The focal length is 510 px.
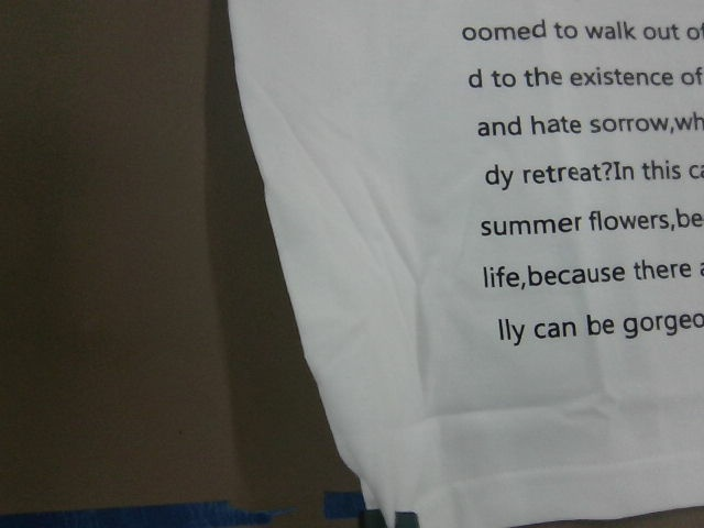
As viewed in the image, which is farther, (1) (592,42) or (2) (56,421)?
(1) (592,42)

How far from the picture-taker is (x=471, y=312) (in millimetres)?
217

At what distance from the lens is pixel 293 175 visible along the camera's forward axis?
0.691 feet

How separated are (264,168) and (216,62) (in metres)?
0.054

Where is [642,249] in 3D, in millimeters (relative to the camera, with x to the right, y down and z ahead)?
(129, -8, 227)

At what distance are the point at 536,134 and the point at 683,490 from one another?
16.5 centimetres

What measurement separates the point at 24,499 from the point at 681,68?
0.338m

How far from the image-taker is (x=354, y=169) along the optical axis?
0.716 ft

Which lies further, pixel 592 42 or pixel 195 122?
pixel 592 42

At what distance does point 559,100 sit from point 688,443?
160mm

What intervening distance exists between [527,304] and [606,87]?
10.9cm

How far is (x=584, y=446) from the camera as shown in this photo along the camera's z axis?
8.46 inches

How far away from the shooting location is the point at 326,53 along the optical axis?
0.735 ft

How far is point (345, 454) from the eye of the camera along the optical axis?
18.5 cm

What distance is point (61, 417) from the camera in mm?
198

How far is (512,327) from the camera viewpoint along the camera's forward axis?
0.218 metres

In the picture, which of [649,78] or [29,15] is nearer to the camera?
[29,15]

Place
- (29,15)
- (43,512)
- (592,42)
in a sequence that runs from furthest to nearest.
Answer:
1. (592,42)
2. (29,15)
3. (43,512)

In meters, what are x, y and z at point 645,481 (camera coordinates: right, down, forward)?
(0.123, 0.090, 0.215)

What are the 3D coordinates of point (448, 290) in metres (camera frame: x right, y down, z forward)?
(0.041, 0.010, 0.217)

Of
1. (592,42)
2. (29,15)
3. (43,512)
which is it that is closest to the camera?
(43,512)

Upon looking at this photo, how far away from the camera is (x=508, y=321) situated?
0.714ft

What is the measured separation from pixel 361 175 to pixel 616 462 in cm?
16.2
